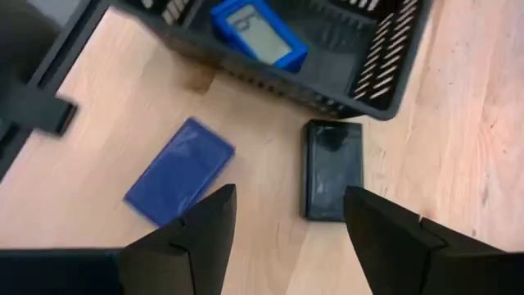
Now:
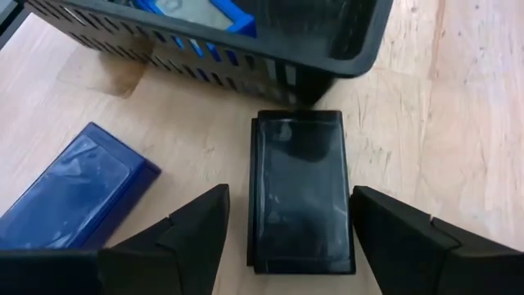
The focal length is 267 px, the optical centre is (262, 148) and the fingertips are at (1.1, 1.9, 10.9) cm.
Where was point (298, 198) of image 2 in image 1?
[334, 179]
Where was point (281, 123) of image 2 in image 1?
[325, 129]
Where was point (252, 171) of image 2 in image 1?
[304, 160]
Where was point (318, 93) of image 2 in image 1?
[353, 115]
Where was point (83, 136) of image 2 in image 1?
[188, 127]
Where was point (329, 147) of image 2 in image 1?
[354, 148]
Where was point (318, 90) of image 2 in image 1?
[353, 114]
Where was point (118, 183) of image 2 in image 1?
[218, 162]
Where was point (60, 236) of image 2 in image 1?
[183, 196]
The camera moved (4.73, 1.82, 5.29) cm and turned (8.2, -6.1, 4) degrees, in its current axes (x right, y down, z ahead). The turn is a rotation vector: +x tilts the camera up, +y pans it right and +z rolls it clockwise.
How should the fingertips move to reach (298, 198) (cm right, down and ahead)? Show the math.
Match in image 1: (334, 179)
Lens distortion: small
Without the rotation = (334, 179) rotated by (-8.2, 6.1, -4) degrees = (371, 214)
Shift in x = 371 − 298 = 73 px
Pixels from centre = 371 − 262 = 109 px
Depth = (focal length × move right − pixels from centre × move ahead) ÷ shift = (267 × 4.73 − 109 × 5.29) ÷ 73 = (1262.91 − 576.61) ÷ 73 = 686.3 ÷ 73 = 9.4 cm
Right of the camera = (x − centre x) × depth ÷ focal length = (298 − 262) × 9.4 ÷ 267 = 1.3 cm
Down from the camera = (y − centre y) × depth ÷ focal length = (198 − 148) × 9.4 ÷ 267 = 1.8 cm
From the fingertips = (right, down, depth) − fingertips = (1.3, 1.8, 9.4) − (1.1, 1.9, 10.9) = (0.2, -0.1, -1.5) cm
Between the fingers? yes
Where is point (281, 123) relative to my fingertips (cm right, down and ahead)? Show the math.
Match in image 1: (325, 129)
Lens distortion: small
Without the rotation = (325, 129) rotated by (-8.2, 6.1, -4) degrees = (356, 162)
Shift in x = 356 − 281 = 75 px
Pixels from centre = 356 − 262 = 94 px
Depth = (focal length × move right − pixels from centre × move ahead) ÷ shift = (267 × 4.73 − 94 × 5.29) ÷ 75 = (1262.91 − 497.26) ÷ 75 = 765.65 ÷ 75 = 10.2 cm
Right of the camera = (x − centre x) × depth ÷ focal length = (281 − 262) × 10.2 ÷ 267 = 0.7 cm
Down from the camera = (y − centre y) × depth ÷ focal length = (123 − 148) × 10.2 ÷ 267 = -1.0 cm
From the fingertips = (right, down, depth) − fingertips = (0.7, -1.0, 10.2) − (1.1, 1.9, 10.9) = (-0.4, -2.9, -0.7) cm
Between the fingers? no
